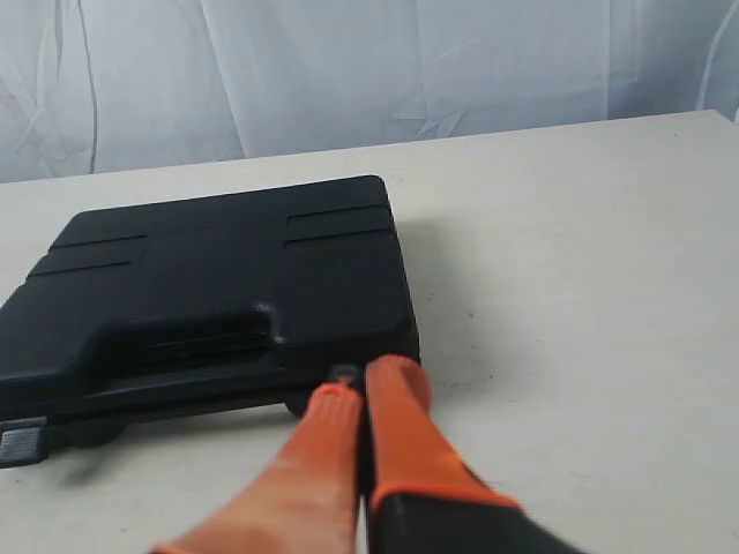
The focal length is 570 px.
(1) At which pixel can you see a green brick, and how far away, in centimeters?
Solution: Green brick not visible.
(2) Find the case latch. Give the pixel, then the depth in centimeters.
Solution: (24, 440), 33 cm
